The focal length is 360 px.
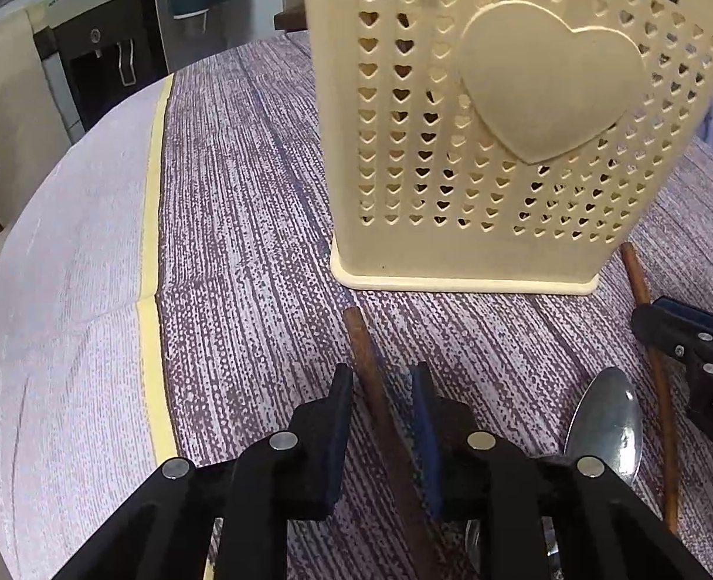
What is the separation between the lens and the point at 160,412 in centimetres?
12.0

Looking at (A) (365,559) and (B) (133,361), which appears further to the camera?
(B) (133,361)

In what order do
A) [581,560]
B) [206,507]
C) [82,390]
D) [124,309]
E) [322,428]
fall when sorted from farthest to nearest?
[124,309]
[82,390]
[322,428]
[206,507]
[581,560]

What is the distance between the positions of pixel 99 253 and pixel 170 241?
1.99 inches

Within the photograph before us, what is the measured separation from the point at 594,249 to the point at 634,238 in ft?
0.275

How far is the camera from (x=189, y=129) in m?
0.248

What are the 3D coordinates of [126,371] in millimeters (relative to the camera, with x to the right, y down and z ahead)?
(-100, 35, 130)

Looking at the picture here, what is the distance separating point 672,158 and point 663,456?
120 mm

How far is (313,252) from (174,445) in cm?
10.5

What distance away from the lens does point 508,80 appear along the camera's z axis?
74mm

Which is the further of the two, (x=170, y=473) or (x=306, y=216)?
(x=306, y=216)

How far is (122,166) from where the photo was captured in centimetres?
22.3

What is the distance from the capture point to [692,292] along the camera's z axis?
145 millimetres

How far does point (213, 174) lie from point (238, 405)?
150 millimetres

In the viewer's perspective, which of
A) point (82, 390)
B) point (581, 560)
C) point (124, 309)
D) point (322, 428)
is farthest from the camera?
point (124, 309)

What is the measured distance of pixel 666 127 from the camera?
73 millimetres

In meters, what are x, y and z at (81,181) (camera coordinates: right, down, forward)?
(-0.225, -0.084, 0.218)

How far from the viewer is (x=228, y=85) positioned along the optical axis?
299 millimetres

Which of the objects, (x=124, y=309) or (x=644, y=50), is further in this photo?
(x=124, y=309)

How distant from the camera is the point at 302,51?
35.7 cm

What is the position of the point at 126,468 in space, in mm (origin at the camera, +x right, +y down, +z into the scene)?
(-90, 69, 106)

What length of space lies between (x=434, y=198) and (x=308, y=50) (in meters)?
0.365

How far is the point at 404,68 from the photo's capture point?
0.253ft
